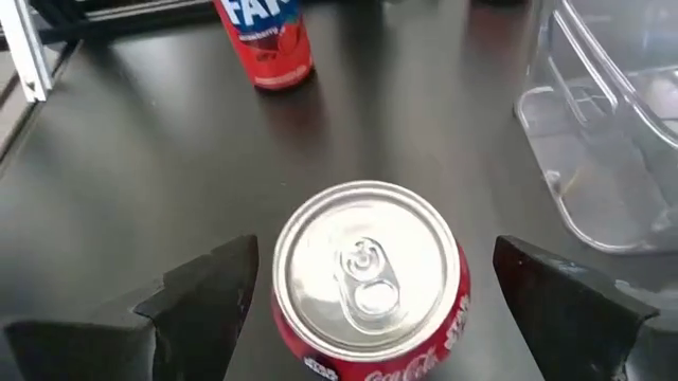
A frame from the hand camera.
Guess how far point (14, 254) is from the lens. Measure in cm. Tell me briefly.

Estimated at 27.5 centimeters.

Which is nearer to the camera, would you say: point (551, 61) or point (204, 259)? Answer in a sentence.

Pretty sure it's point (204, 259).

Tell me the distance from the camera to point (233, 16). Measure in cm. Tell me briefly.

26.5 centimeters from the camera.

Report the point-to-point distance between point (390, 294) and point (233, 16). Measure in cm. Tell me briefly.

About 25.4 centimeters.

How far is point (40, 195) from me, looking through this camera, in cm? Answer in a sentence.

Its depth is about 30.5 centimeters.

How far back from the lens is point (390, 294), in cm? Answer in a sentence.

Its depth is about 10.1 centimeters.

